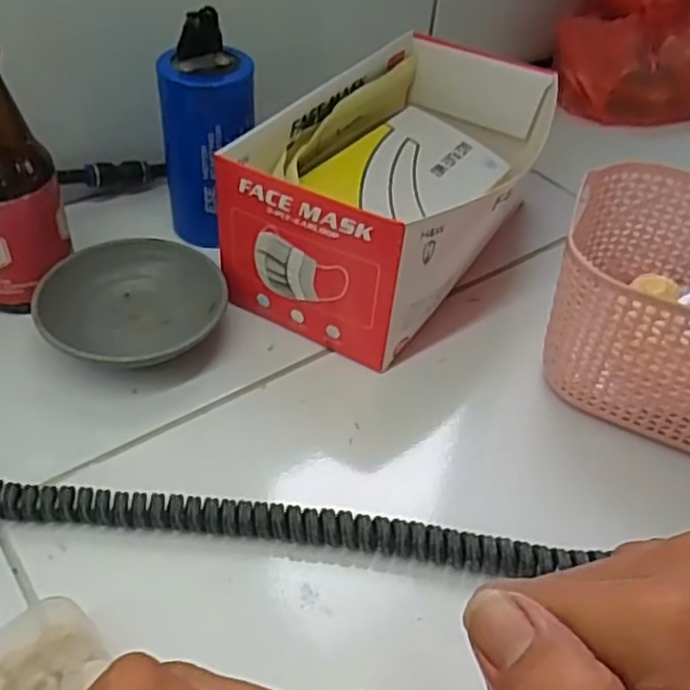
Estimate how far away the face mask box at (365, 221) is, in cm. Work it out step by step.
Opposite edges: (479, 53), (265, 319)
Real span ≈ 19.6 cm
Apparent span = √((479 − 265)² + (319 − 53)²) = 341 px
Focal length ≈ 730 px
Distance from the camera = focal length × real span / apparent span = 730 × 19.6 / 341 = 42.0 cm
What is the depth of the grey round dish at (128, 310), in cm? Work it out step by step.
Opposite edges: (30, 303), (227, 303)
Real span ≈ 10.0 cm
Apparent span = 227 − 30 = 197 px
Distance from the camera = focal length × real span / apparent span = 730 × 10.0 / 197 = 37.1 cm
